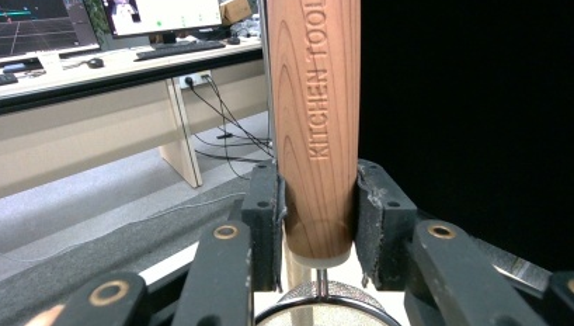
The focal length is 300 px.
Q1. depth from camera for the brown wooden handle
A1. The depth of the brown wooden handle is 0.087 m.

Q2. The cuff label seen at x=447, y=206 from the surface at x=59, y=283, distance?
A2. I'd need a view that shows the cuff label, and this one doesn't.

